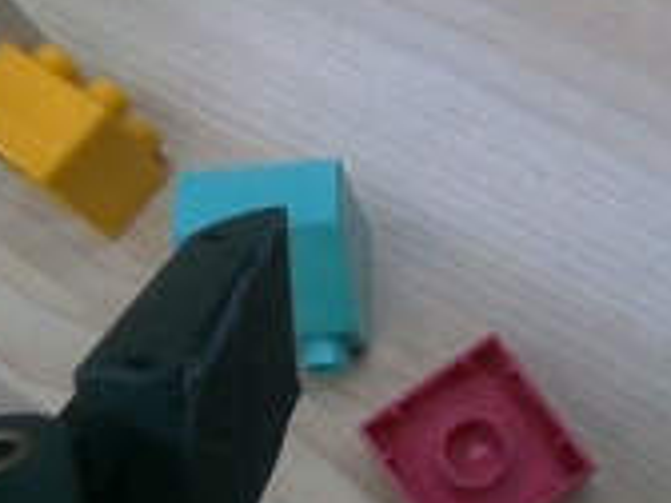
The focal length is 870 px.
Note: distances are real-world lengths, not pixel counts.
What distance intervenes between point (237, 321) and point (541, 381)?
0.103 m

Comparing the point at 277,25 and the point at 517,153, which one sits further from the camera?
the point at 277,25

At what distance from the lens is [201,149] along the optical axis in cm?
20.7

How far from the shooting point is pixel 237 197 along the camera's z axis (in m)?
0.164

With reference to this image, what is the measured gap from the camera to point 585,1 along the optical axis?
0.200 metres

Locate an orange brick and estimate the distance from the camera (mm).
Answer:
[61,133], 178 mm

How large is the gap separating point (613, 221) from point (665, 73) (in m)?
0.039

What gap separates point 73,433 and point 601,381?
121 mm

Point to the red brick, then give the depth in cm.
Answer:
(481, 453), 16.2 cm

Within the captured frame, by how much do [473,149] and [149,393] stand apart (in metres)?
0.134

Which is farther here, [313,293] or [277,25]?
[277,25]

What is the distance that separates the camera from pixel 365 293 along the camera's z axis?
0.176 metres

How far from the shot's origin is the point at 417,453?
16.4 centimetres

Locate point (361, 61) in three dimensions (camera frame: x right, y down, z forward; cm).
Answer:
(0.7, -4.5, 20.6)

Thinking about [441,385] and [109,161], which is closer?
[441,385]

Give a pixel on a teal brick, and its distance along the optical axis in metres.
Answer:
(317, 265), 0.162 metres

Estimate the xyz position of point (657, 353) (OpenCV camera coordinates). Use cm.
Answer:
(6.5, 2.1, 16.8)

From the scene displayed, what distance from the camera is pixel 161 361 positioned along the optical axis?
2.88 inches

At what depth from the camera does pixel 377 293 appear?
185 millimetres

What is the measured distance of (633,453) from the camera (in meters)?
0.163
